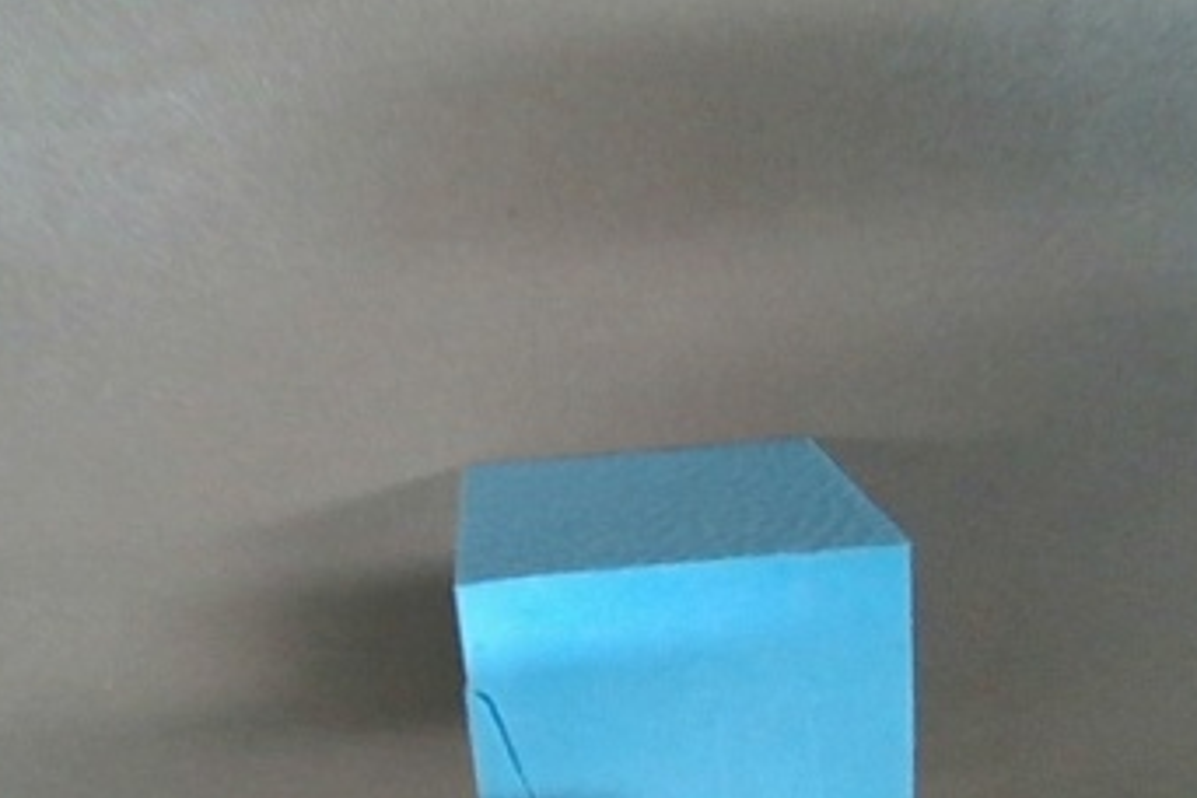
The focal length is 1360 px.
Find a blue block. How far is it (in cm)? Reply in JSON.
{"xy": [684, 614], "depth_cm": 16.9}
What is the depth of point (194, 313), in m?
0.223
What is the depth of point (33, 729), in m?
0.240
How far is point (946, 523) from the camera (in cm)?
23.7
